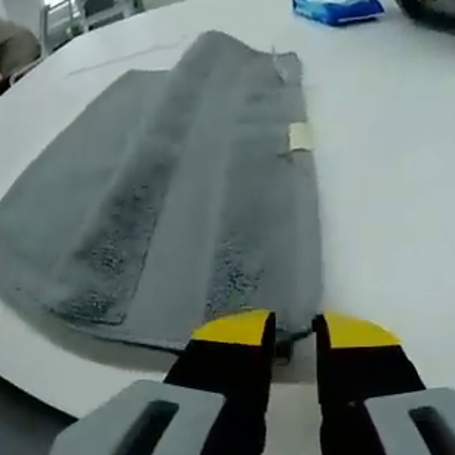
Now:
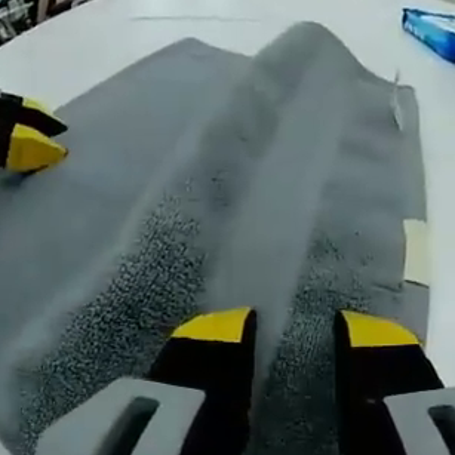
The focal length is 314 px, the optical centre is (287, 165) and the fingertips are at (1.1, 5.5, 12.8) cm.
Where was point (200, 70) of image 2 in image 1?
[126, 104]
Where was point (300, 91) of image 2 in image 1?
[205, 92]
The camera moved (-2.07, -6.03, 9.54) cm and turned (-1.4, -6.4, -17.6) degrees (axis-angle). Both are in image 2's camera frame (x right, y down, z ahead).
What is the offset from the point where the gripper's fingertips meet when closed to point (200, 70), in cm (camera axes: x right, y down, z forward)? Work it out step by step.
Match in image 1: (126, 104)
Lens distortion: too large to triangulate
Depth by eye ≈ 27.8 cm
Right of the camera ≈ -8.2 cm
Down from the camera ≈ -9.0 cm
Offset = (right, down, depth) − fingertips = (-8.2, -9.0, 27.8) − (1.1, 5.5, 12.8) = (-9.3, -14.5, 15.0) cm
Would the fingertips close on that exact spot? no
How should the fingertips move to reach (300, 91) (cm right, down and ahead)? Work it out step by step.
Match in image 1: (205, 92)
Lens distortion: too large to triangulate
Depth by eye ≈ 23.3 cm
Right of the camera = (x − centre x) × depth ÷ focal length = (300 − 287) × 23.3 ÷ 314 = 1.0 cm
Down from the camera = (y − centre y) × depth ÷ focal length = (91 − 165) × 23.3 ÷ 314 = -5.5 cm
Offset = (right, down, depth) − fingertips = (1.0, -5.5, 23.3) − (1.1, 5.5, 12.8) = (-0.1, -11.0, 10.5) cm
Would the fingertips close on that exact spot? no
